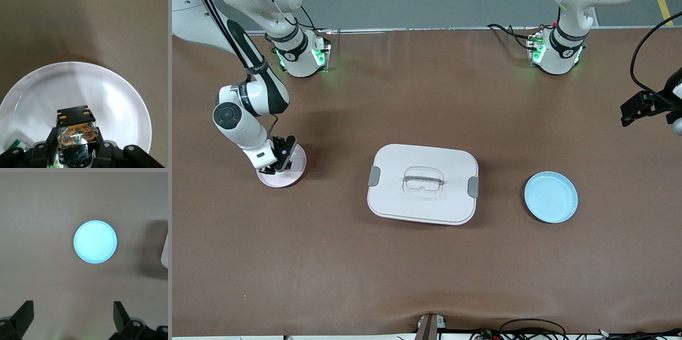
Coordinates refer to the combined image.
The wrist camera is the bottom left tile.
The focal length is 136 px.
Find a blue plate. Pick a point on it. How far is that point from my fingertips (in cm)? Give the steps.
Where the fingertips would meet: at (73, 308), depth ≈ 16.4 cm
Blue plate: at (95, 241), depth ≈ 59.6 cm
Forward = object depth - fingertip depth = 59.6 - 16.4 = 43.2 cm
Right of the fingertips ≈ 7.1 cm
Down from the fingertips ≈ -13.3 cm
Distance = √(forward² + right² + down²) = √(43.2² + 7.1² + (-13.3)²) = 45.8 cm
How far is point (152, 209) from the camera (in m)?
0.564
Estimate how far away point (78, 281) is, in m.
0.642
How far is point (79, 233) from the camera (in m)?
0.590
